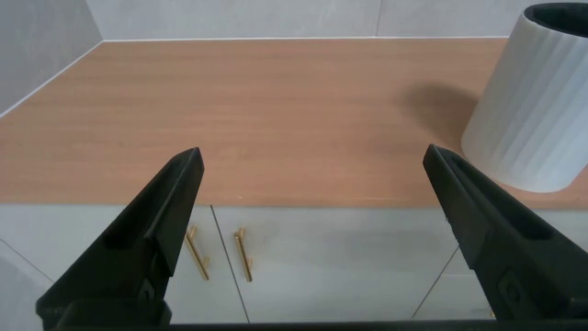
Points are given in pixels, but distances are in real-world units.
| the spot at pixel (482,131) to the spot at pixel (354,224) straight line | 23cm |
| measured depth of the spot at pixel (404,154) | 47cm |
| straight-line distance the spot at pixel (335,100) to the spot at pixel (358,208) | 27cm |
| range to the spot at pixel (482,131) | 42cm |
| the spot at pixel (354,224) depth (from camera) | 45cm |
